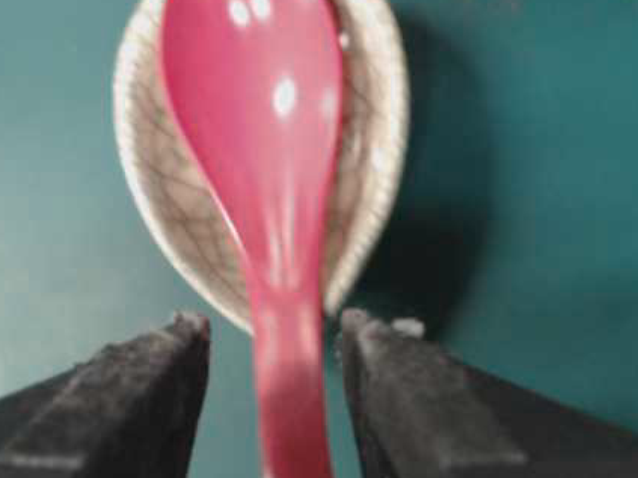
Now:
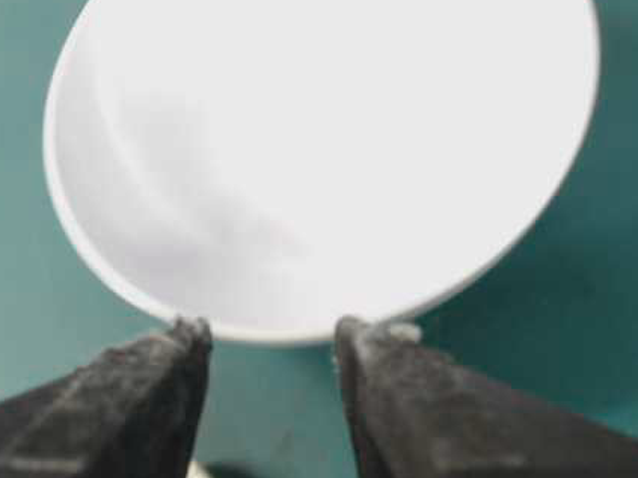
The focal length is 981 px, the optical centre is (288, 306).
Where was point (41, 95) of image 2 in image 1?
out of view
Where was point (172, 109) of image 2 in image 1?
out of view
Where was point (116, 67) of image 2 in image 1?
out of view
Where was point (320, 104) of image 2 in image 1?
out of view
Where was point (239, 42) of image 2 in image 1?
out of view
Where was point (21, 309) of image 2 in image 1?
out of view
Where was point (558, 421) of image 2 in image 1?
on the gripper
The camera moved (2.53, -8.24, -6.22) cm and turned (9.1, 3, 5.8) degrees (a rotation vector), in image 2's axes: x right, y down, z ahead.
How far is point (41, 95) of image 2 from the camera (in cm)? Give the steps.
Same point in image 1: out of view, so can't triangulate
Estimated depth ~ 38.0 cm
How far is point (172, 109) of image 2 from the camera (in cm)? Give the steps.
Same point in image 1: out of view, so can't triangulate
Estimated depth ~ 32.0 cm
